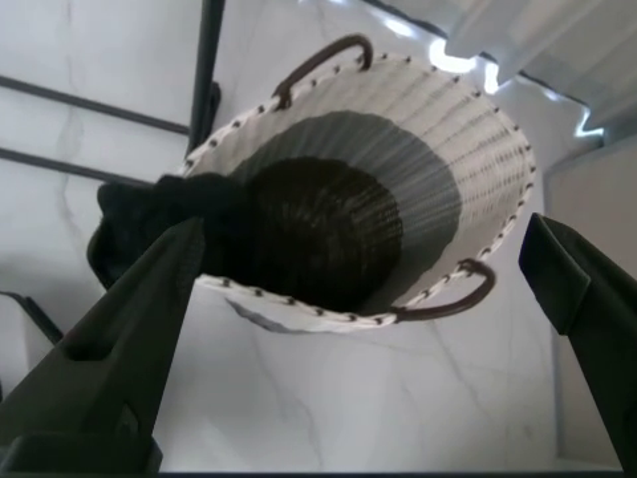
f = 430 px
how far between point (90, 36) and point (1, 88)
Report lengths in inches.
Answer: My estimate is 8.0 inches.
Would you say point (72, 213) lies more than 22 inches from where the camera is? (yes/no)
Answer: Yes
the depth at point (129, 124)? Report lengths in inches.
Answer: Depth: 34.8 inches.
